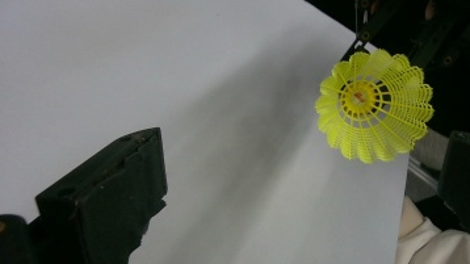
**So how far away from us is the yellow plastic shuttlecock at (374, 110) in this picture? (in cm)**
18.0 centimeters

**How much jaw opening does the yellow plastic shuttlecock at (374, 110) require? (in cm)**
6.3 centimeters

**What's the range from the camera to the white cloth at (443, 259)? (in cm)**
31.3 centimeters

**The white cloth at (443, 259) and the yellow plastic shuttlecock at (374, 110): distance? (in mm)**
238 millimeters

